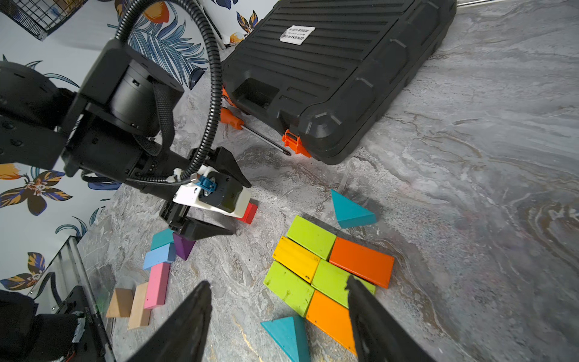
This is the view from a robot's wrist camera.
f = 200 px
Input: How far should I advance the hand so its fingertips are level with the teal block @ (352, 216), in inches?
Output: 4.8 in along the approach axis.
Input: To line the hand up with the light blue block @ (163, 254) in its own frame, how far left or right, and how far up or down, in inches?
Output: The gripper should go 8.1 in to the left and 7.2 in down.
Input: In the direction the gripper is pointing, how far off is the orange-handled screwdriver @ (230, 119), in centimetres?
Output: 38.5 cm.
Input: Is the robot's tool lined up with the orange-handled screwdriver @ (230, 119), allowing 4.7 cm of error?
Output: no
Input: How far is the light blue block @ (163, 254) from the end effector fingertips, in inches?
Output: Looks like 13.3 in.
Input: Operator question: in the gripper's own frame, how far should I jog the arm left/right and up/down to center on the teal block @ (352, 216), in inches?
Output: Aligning the claw with the teal block @ (352, 216) in the gripper frame takes 3.1 in to the right and 2.0 in down.
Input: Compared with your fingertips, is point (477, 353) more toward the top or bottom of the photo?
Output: Point (477, 353) is nearer the bottom of the photo than the fingertips.
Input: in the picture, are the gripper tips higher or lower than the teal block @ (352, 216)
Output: In the picture, the gripper tips appear lower than the teal block @ (352, 216).
